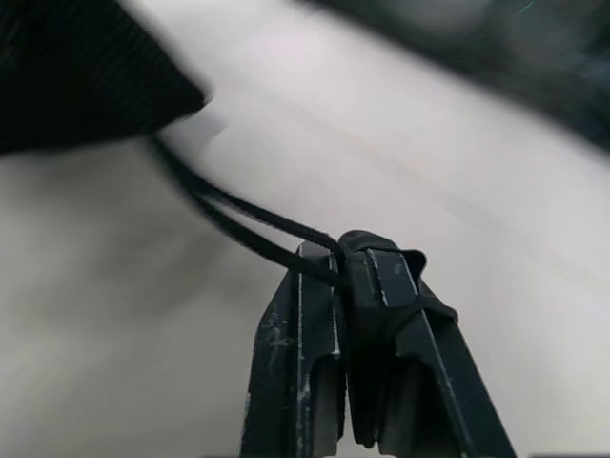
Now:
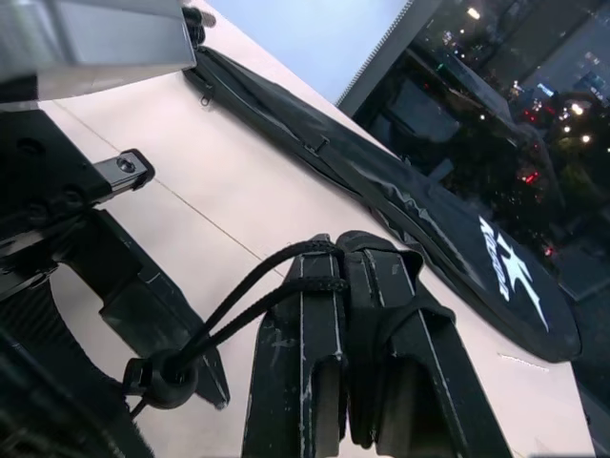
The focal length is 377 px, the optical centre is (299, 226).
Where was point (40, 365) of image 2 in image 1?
on the gripper
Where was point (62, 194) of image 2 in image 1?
moved
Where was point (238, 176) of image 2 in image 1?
[368, 86]
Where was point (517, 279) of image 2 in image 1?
out of view
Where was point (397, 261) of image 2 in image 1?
on the gripper
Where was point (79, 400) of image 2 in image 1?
on the gripper
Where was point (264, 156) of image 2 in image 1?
[393, 61]
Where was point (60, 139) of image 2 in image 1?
moved
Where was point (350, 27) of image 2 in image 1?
out of view
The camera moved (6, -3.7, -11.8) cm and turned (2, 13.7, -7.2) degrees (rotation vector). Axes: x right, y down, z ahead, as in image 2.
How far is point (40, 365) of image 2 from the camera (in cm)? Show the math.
In image 1: it moves with the camera, so can't triangulate
Depth ≈ 7.3 cm
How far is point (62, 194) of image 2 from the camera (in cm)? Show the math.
In image 1: it moved, so can't triangulate
Depth ≈ 10.2 cm
